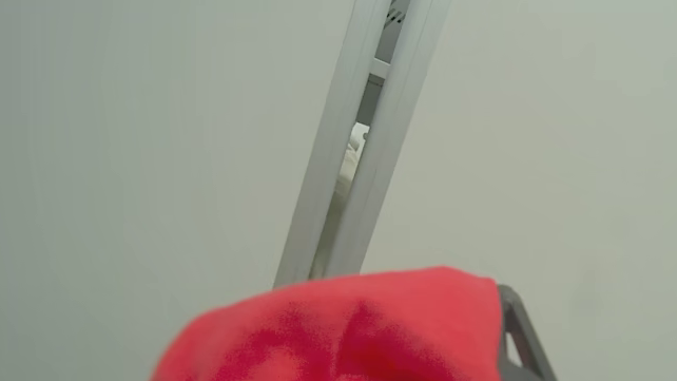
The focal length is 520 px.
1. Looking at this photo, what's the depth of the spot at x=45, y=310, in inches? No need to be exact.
21 in.
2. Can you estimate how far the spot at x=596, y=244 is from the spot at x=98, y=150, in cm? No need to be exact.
55 cm.
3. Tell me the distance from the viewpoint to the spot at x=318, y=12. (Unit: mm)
531 mm.
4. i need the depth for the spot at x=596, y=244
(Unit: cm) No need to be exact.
61 cm.
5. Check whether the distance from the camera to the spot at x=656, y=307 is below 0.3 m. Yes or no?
No.
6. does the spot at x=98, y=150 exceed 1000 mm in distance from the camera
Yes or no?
No.
